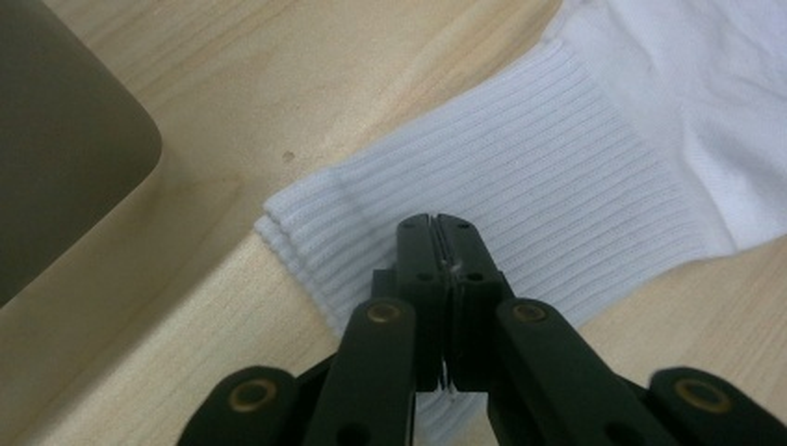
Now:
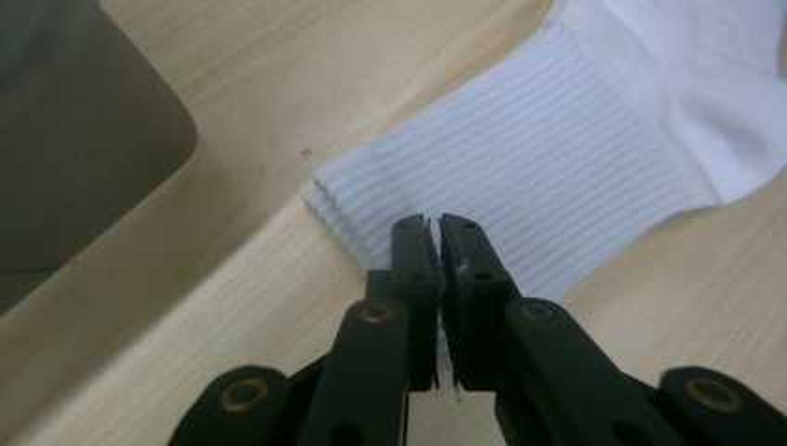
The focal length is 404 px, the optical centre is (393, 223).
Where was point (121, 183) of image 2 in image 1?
[68, 202]
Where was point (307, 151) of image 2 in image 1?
[289, 154]
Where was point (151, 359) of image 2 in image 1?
[120, 400]
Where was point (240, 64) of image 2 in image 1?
[208, 57]
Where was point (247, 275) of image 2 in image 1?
[227, 299]
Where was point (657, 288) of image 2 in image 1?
[685, 291]
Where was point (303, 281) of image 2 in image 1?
[291, 303]
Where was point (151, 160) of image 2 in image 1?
[104, 174]
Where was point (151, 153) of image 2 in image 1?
[102, 166]
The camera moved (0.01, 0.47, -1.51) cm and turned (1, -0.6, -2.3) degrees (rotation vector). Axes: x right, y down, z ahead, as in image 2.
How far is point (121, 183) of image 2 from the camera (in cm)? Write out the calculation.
Match in image 1: (68, 202)
Lens distortion: small
Without the rotation = (68, 202) rotated by (-1, 0.6, 2.3) degrees = (76, 196)
Parallax in x = 76 - 121 = -45 px
Pixels from centre = 76 - 393 = -317 px
Depth = (focal length × move right - pixels from centre × move ahead) / parallax = (404 × 0.01 - (-317) × (-1.51)) / (-45) = (4.04 - 478.67) / (-45) = -474.63 / (-45) = 10.5 cm
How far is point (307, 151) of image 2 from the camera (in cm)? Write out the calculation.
Match in image 1: (289, 154)
Lens distortion: small
Without the rotation = (289, 154) rotated by (-1, 0.6, 2.3) degrees = (296, 157)
Parallax in x = 296 - 307 = -11 px
Pixels from centre = 296 - 393 = -97 px
Depth = (focal length × move right - pixels from centre × move ahead) / parallax = (404 × 0.01 - (-97) × (-1.51)) / (-11) = (4.04 - 146.47) / (-11) = -142.43 / (-11) = 12.9 cm
